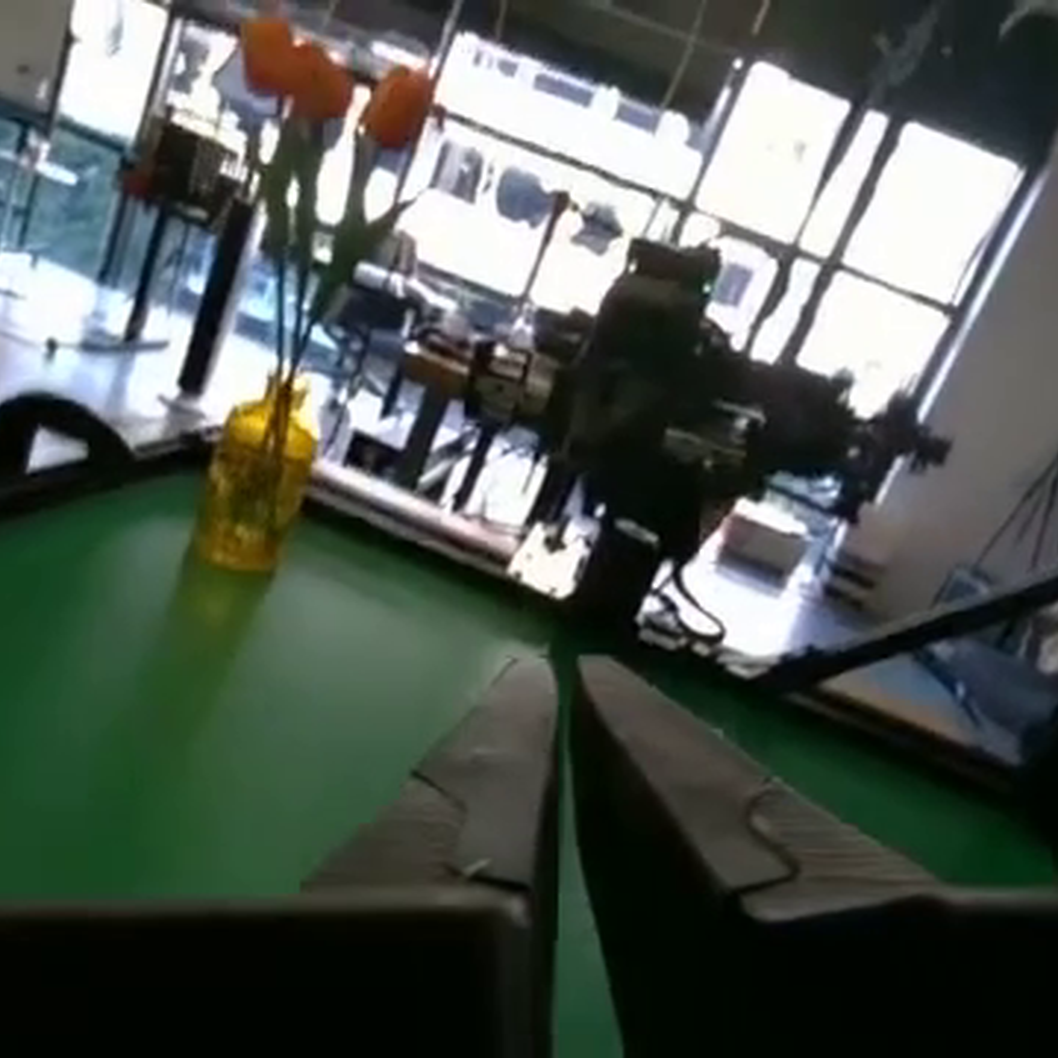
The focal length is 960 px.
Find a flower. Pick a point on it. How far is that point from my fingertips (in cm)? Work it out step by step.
Where the fingertips would meet: pixel (562, 705), depth ≈ 11.0 cm
Flower: pixel (401, 98), depth ≈ 50.1 cm
Forward = object depth - fingertip depth = 50.1 - 11.0 = 39.1 cm
Right of the fingertips ≈ -4.9 cm
Down from the fingertips ≈ -25.2 cm
Straight-line distance = √(forward² + right² + down²) = √(39.1² + (-4.9)² + (-25.2)²) = 46.8 cm
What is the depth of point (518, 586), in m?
0.761
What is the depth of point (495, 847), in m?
0.063
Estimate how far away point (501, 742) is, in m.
0.081
